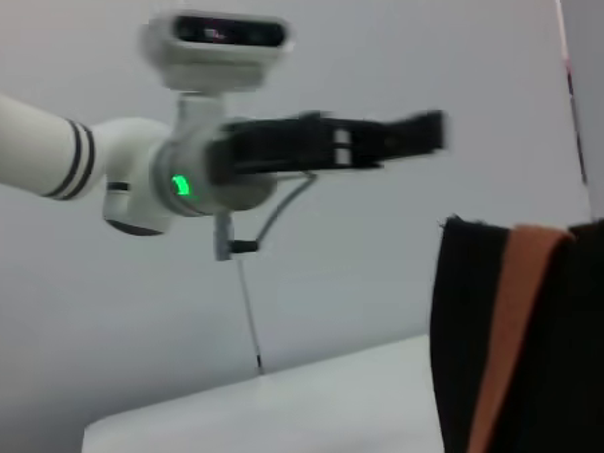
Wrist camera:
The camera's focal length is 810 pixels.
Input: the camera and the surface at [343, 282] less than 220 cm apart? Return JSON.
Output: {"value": true}
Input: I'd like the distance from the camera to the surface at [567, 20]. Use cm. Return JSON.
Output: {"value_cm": 92.1}
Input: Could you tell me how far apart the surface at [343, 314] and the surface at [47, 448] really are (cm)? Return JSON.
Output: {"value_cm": 35.0}
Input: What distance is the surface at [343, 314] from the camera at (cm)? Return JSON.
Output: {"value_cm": 90.6}
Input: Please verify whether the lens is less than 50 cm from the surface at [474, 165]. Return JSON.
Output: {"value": false}
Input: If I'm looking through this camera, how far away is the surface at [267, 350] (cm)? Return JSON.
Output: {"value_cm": 89.5}
